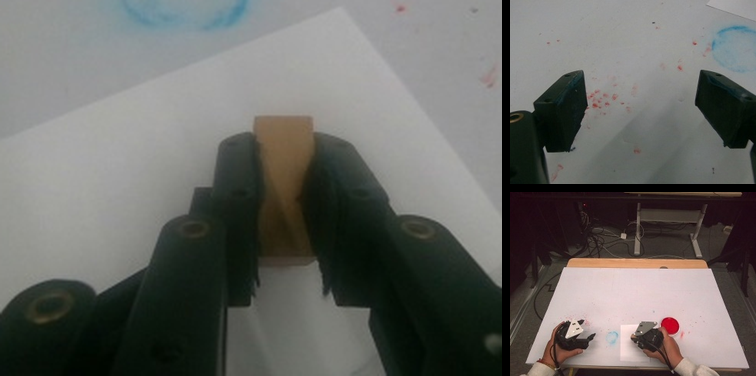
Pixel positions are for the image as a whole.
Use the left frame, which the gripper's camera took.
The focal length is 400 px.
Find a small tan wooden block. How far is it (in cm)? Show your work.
Pixel: (281, 199)
Edges: (283, 116), (283, 265)
Span in the image = 265 − 116 = 149 px
Actual span ≈ 3.7 cm
Depth = focal length × actual span / span in the image = 400 × 3.7 / 149 = 9.9 cm
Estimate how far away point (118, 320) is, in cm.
6.4
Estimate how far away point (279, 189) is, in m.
0.10
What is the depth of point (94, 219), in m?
0.12
